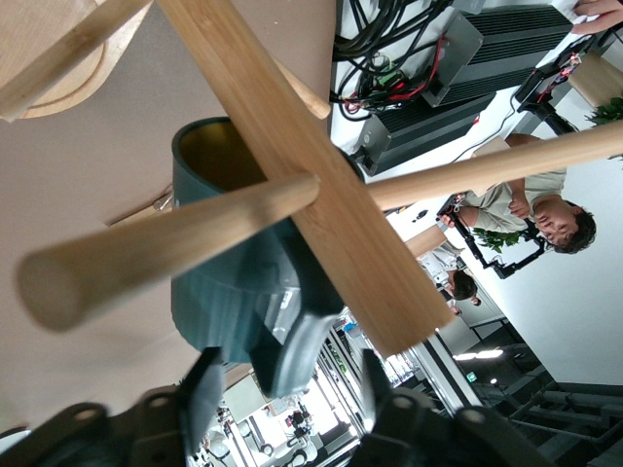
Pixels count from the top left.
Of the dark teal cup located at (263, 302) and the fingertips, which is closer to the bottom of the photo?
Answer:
The fingertips are closer to the bottom edge than the dark teal cup located at (263, 302).
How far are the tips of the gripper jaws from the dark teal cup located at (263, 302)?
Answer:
It's 4.2 cm.
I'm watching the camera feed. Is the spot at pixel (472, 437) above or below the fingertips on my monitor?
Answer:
In the frame, the spot at pixel (472, 437) is below the fingertips.
